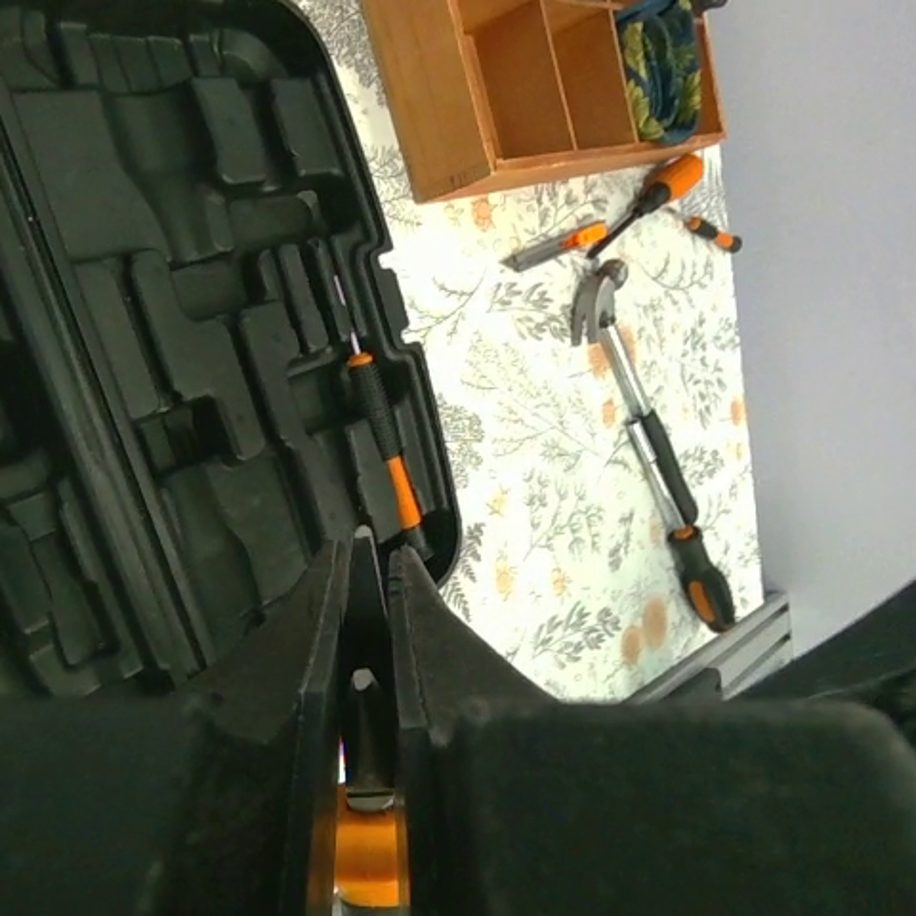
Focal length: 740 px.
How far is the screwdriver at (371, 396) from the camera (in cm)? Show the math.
Physical span ~ 12.6 cm
Edge pixels: (332, 279), (425, 557)
Span in pixels = sqrt((425 - 332)**2 + (557 - 279)**2) = 293 px
Distance = focal length * physical span / span in pixels = 740 * 12.6 / 293 = 31.8 cm
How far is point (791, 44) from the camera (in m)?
0.696
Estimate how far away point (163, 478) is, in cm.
25.5
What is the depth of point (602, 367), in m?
0.513
